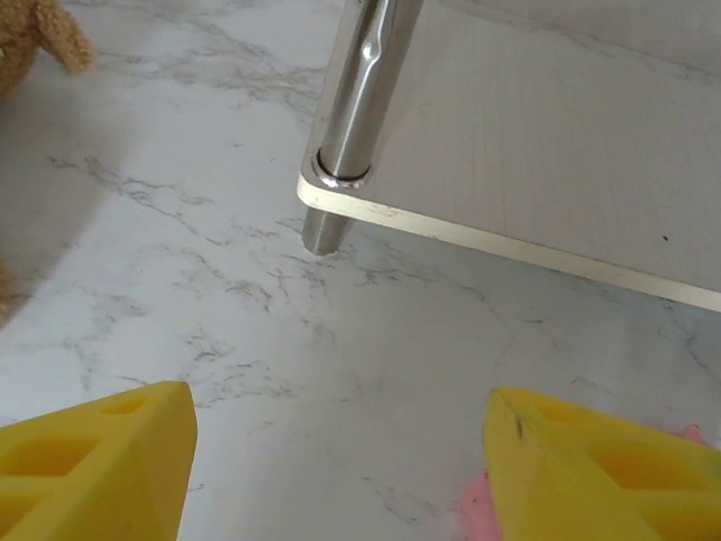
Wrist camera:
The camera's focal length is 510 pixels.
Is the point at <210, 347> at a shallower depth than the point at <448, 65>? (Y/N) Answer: Y
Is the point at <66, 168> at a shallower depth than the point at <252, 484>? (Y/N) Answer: N
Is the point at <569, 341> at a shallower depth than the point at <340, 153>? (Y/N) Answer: N
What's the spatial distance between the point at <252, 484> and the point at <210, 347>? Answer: 69 millimetres
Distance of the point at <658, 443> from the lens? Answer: 72 millimetres
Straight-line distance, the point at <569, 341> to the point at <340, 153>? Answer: 182 millimetres
